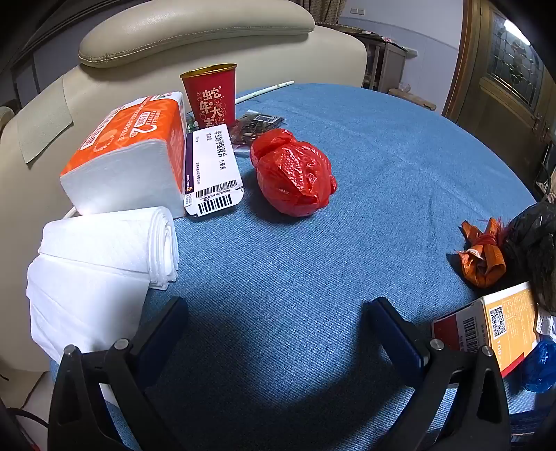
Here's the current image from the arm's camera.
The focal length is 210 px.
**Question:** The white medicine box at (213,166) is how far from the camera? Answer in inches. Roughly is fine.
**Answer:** 6 in

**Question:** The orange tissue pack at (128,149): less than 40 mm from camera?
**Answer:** No

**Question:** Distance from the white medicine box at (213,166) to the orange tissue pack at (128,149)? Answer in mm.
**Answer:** 75 mm

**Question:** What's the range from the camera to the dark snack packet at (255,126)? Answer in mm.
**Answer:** 223 mm

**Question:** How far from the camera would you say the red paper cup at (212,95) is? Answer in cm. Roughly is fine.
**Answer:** 19 cm

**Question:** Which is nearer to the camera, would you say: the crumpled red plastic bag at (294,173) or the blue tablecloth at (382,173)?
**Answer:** The crumpled red plastic bag

